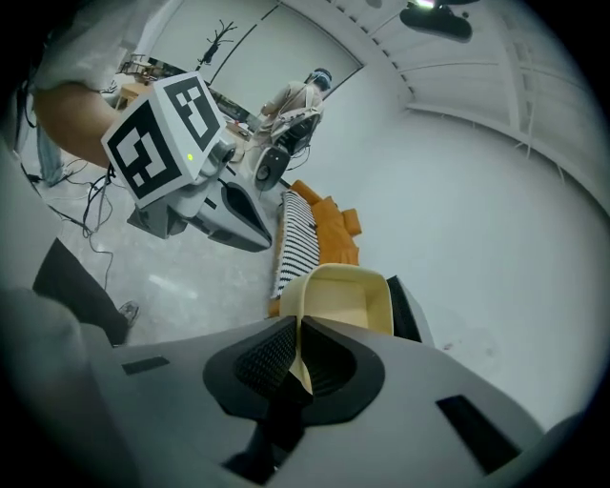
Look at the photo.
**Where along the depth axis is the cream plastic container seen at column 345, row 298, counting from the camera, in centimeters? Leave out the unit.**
16.9

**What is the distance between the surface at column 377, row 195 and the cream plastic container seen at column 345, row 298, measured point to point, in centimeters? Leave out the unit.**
158.6

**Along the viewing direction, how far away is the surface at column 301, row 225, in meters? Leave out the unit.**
1.489

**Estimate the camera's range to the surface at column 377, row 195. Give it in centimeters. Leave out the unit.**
143.3

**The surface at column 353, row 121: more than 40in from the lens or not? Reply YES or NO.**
YES

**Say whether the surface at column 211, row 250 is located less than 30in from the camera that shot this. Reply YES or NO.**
NO

